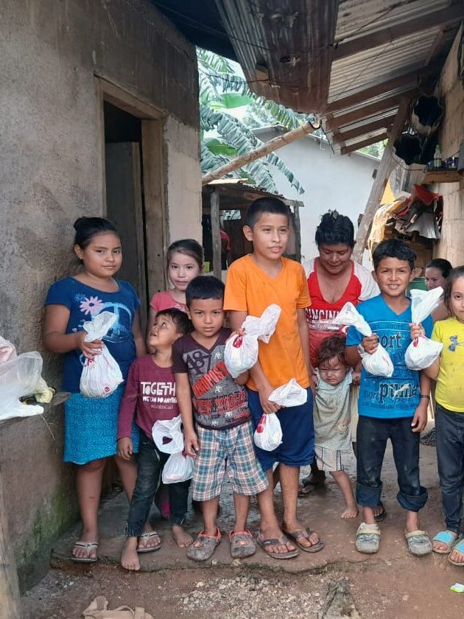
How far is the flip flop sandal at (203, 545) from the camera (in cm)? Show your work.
Edge pixels: (218, 529), (193, 561)
Actual span ≈ 21.4 cm
Apparent span = √((218 − 193)² + (561 − 529)²) = 41 px
Focal length ≈ 600 px
Distance = focal length × actual span ÷ apparent span = 600 × 21.4 ÷ 41 = 313.2 cm
